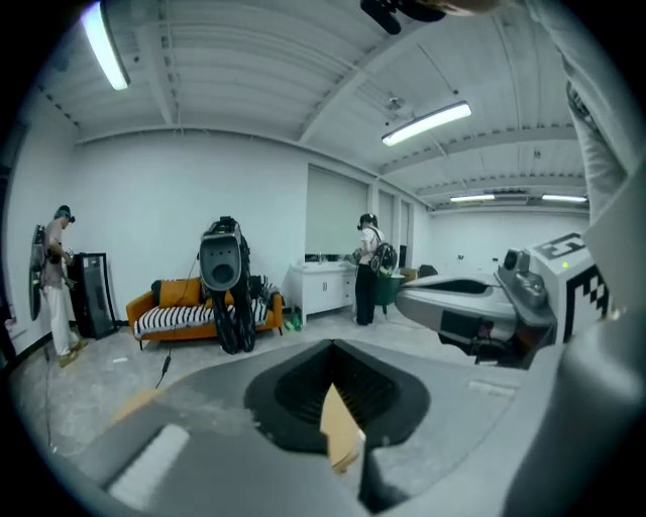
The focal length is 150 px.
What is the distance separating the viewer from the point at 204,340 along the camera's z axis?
4.200 ft

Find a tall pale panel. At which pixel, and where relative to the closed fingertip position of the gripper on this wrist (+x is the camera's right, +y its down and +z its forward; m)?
(338, 218), offset (0.209, -0.869, 2.618)

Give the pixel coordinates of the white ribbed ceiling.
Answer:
(252, 72)

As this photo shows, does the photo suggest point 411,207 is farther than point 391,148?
Yes

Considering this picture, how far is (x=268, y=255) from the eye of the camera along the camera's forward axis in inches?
82.32

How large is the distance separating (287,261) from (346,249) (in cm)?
120.1

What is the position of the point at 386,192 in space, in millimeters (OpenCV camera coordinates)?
(1389, -1661, 3261)

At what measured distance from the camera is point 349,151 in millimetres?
2330

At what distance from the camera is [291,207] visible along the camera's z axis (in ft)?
7.17

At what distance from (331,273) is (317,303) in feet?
1.50

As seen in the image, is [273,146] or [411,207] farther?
[411,207]

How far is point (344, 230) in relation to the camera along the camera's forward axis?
9.308 feet

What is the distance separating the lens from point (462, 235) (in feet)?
11.36

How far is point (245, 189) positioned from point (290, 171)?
2.401 feet

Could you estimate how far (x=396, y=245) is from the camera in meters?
3.55

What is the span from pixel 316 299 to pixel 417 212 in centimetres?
378.8

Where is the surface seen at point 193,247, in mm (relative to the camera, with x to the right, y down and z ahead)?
(-1673, -190, 1548)

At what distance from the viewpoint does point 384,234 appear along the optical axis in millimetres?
3421

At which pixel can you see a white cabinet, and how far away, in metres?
(326, 287), 2.077 metres

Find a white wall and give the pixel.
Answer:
(171,192)

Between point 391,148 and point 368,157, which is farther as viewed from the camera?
point 368,157
